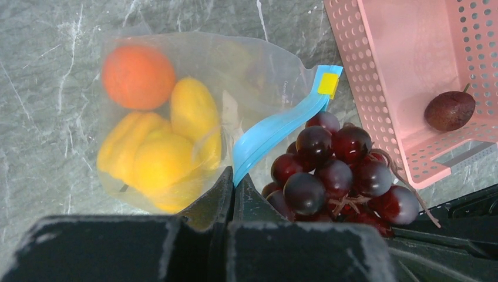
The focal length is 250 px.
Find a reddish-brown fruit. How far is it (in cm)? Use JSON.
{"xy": [449, 110], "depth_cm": 36.8}
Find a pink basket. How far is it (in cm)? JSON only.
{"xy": [364, 100], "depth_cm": 35.4}
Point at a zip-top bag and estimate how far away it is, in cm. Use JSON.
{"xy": [258, 59], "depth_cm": 34.6}
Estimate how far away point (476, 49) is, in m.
0.37
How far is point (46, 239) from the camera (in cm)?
3.2
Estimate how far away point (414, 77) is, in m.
0.40
